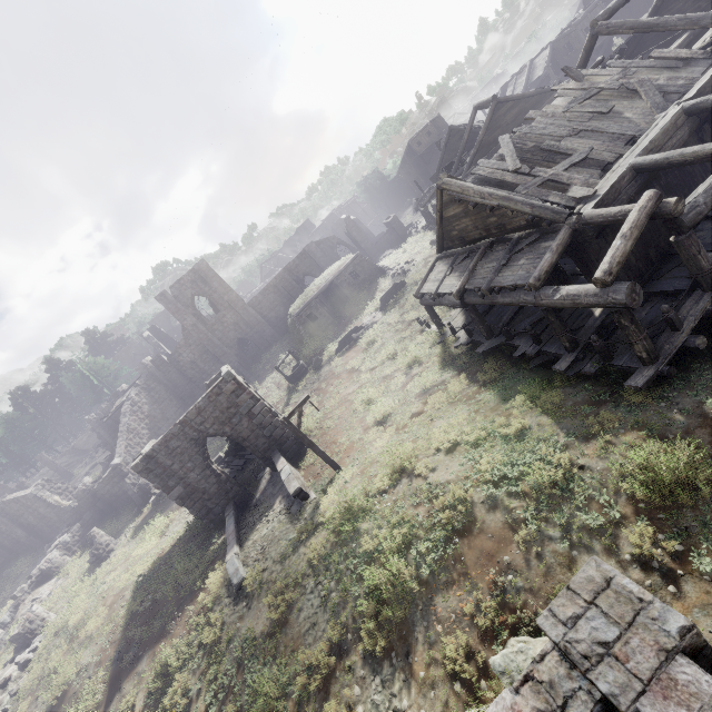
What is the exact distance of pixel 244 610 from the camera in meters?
11.3

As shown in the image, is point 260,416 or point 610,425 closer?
point 610,425

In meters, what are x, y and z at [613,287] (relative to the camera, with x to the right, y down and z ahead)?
(6.14, -1.63, 8.49)

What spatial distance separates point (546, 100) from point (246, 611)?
3315 cm

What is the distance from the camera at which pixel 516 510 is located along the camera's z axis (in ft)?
27.9

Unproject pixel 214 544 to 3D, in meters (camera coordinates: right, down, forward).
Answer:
(-6.25, 8.31, 15.68)

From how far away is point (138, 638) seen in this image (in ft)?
43.8

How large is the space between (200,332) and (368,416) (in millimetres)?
25227

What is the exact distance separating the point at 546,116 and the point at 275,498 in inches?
754

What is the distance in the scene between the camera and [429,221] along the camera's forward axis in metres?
38.5

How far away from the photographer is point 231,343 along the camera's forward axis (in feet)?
121

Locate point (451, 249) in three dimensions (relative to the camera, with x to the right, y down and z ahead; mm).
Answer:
(4805, -5367, 17984)

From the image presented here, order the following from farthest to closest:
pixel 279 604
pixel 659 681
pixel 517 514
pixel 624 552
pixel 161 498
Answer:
pixel 161 498, pixel 279 604, pixel 517 514, pixel 624 552, pixel 659 681

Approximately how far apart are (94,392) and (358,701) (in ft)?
151

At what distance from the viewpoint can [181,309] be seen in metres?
34.9

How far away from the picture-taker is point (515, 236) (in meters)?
13.0

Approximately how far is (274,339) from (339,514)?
29.0m

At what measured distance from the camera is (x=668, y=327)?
367 inches

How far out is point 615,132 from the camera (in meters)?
11.7

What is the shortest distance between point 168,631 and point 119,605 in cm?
490

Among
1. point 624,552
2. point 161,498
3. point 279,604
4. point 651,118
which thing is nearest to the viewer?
point 624,552

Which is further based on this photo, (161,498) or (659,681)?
(161,498)

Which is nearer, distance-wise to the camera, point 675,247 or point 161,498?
point 675,247
